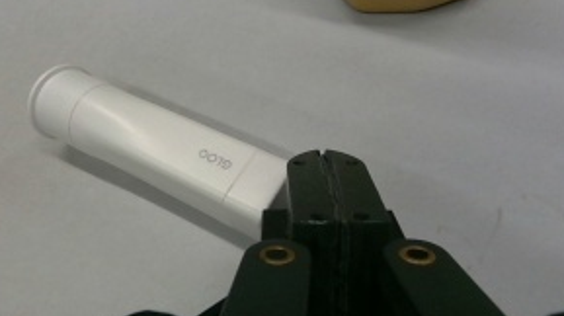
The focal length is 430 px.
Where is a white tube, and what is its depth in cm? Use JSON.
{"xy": [207, 168], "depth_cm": 11.8}
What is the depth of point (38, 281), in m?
0.123
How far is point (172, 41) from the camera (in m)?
0.175
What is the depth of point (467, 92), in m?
0.140
